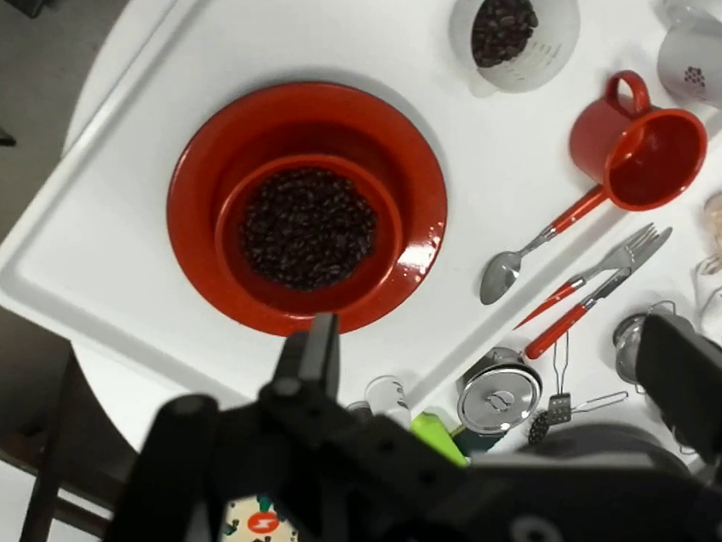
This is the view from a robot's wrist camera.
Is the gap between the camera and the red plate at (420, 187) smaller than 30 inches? yes
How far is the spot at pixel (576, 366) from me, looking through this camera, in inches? approximately 27.7 inches
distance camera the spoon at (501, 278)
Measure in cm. approximately 60.3 centimetres
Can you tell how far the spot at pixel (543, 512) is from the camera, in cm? approximately 7.7 centimetres
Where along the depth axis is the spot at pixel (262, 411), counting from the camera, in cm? approximately 11.1 centimetres
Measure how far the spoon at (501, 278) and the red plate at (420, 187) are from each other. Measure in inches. approximately 5.9 inches
